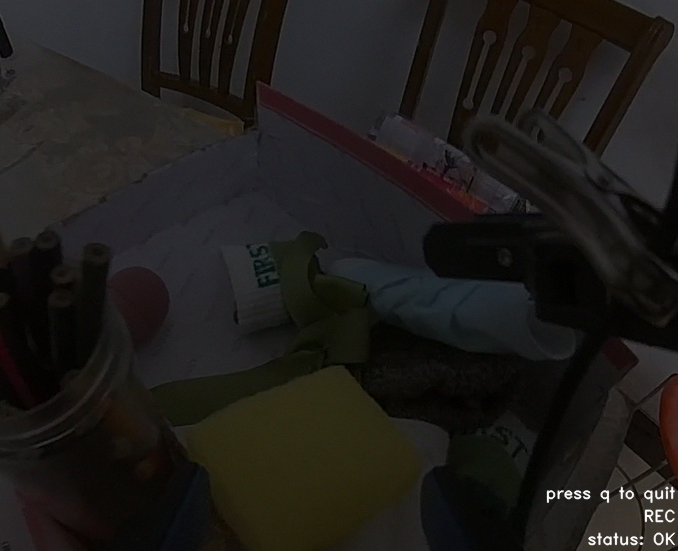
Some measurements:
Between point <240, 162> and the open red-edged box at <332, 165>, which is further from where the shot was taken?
Point <240, 162>
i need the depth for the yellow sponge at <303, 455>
Around 15.7 cm
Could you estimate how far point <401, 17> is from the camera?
Around 96.2 cm
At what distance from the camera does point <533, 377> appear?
Around 22.2 cm
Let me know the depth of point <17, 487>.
Around 11.7 cm
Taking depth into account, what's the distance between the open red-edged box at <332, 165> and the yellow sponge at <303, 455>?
Around 18.7 cm
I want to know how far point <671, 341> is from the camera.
Around 6.7 cm
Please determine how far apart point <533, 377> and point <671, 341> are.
Around 16.5 cm
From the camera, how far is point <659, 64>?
Around 67.7 cm
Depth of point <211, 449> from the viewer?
Around 15.4 cm
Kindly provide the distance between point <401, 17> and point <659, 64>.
Around 53.5 cm
